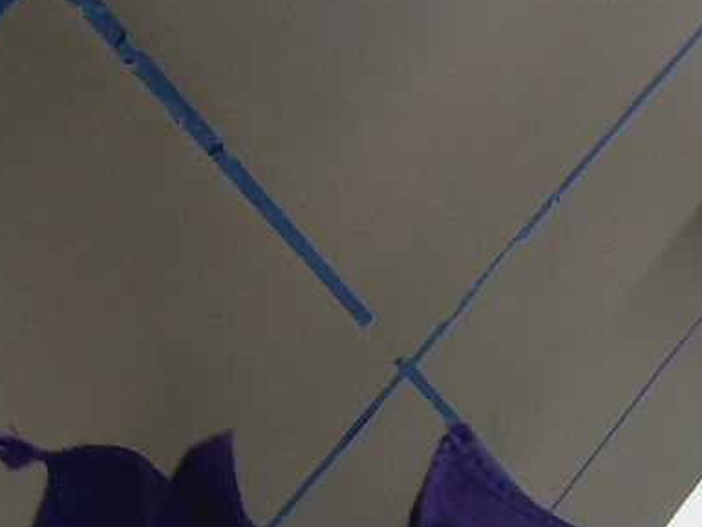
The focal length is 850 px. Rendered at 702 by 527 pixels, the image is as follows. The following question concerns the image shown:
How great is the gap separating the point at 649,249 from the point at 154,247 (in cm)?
54.3

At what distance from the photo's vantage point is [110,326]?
44.5 centimetres

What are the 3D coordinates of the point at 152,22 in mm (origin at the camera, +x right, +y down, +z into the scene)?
(-89, -108, 380)

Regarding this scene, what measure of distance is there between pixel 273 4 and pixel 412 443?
399 millimetres

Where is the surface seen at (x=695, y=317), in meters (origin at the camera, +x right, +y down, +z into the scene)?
(0.399, 0.063, 0.979)

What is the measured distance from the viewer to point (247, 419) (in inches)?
21.60

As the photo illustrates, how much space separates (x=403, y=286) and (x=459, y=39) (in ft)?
0.571

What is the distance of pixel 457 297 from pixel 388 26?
239mm

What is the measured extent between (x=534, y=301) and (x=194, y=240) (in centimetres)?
35.6

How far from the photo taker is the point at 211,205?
45.0cm

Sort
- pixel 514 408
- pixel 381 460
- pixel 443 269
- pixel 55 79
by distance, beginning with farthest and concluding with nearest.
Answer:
pixel 514 408 > pixel 381 460 > pixel 443 269 > pixel 55 79

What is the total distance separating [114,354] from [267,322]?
0.323ft

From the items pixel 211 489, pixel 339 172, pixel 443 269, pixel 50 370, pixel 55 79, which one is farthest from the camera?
pixel 443 269

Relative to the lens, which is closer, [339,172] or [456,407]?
[339,172]

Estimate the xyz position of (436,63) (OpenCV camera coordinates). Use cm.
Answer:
(5.2, -12.1, 50.7)

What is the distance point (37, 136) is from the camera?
37.1cm

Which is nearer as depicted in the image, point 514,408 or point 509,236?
point 509,236

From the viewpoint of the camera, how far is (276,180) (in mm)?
470

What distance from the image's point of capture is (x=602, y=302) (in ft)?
2.624

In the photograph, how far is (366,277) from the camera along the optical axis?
559mm

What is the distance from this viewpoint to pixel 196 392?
0.508 meters

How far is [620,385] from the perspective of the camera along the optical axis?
91.9 cm

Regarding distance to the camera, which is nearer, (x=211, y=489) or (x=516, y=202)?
(x=211, y=489)
